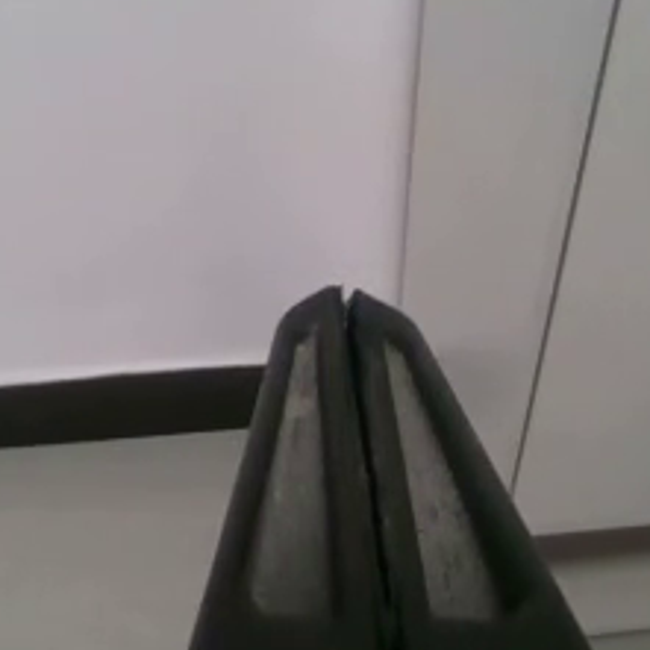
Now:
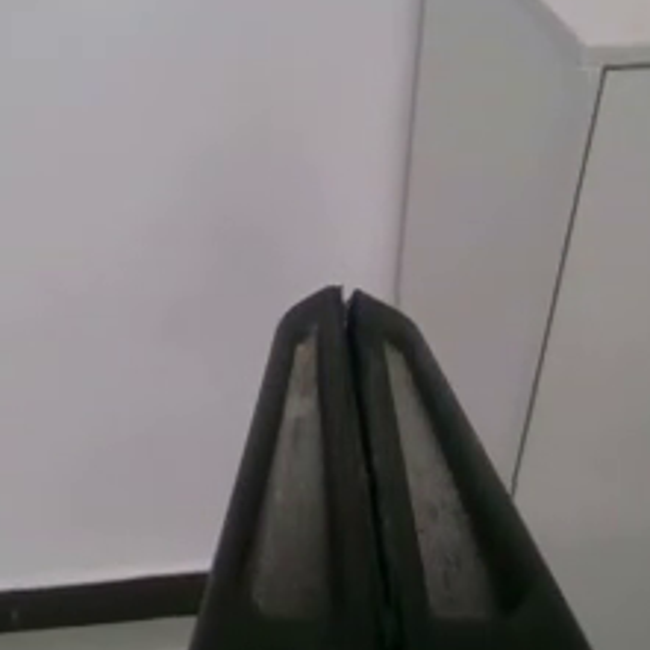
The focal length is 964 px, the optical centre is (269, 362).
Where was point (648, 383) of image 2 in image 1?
out of view
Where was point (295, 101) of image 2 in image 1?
out of view
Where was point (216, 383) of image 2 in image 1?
[195, 80]
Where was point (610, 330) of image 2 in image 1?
out of view
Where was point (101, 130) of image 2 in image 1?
out of view
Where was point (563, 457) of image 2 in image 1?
out of view
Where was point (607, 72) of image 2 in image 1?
out of view
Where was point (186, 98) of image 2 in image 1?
out of view
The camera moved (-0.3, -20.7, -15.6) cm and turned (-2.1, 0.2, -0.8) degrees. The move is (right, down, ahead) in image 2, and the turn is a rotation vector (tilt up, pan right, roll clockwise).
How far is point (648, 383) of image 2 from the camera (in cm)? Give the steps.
Same point in image 1: out of view, so can't triangulate
Estimated depth ≈ 44.4 cm
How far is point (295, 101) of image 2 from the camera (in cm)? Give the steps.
Same point in image 1: out of view, so can't triangulate
Estimated depth ≈ 59.8 cm
